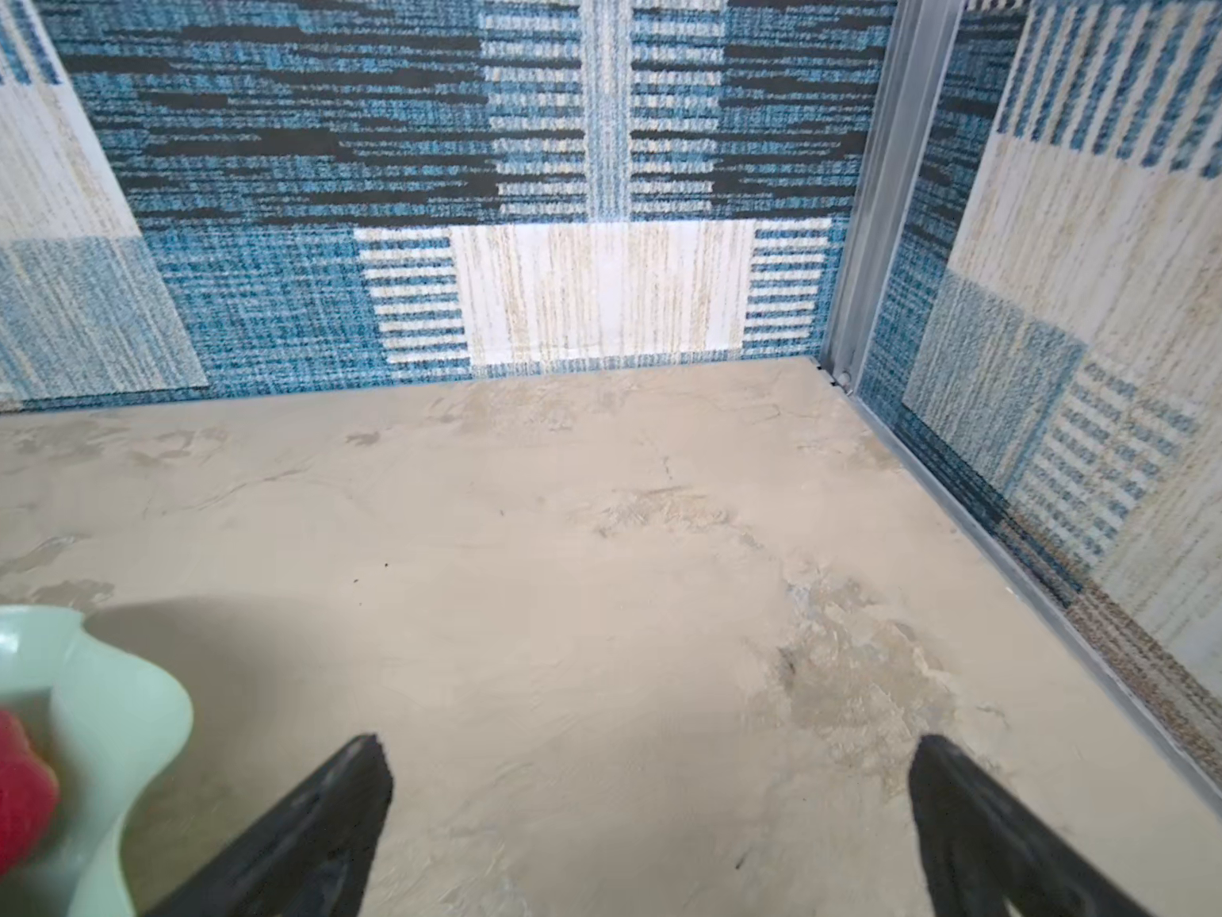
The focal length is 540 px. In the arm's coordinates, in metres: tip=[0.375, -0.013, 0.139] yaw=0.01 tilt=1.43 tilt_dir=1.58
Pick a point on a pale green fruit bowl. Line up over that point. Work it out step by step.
Pale green fruit bowl: at (105, 711)
Where the gripper would land: below the image
Error right in the image ~ -0.176 m
Error up in the image ~ 0.055 m
Image right, in the arm's axes = (cos(yaw), sin(yaw)) = (cos(0.01), sin(0.01)) = (1.000, 0.010)
Image up, in the arm's axes = (-sin(yaw), cos(yaw)) = (-0.010, 1.000)
Move = error right * image right + error up * image up = -0.176 * (1.000, 0.010) + 0.055 * (-0.010, 1.000) = (-0.177, 0.053) m
Goal = tip + move = (0.375, -0.013) + (-0.177, 0.053) = (0.198, 0.040) m
Length of the move = sqrt((-0.177)**2 + 0.053**2) = 0.185 m
Lined up before the move (within 0.02 m)? 0.185 >= 0.02, so no
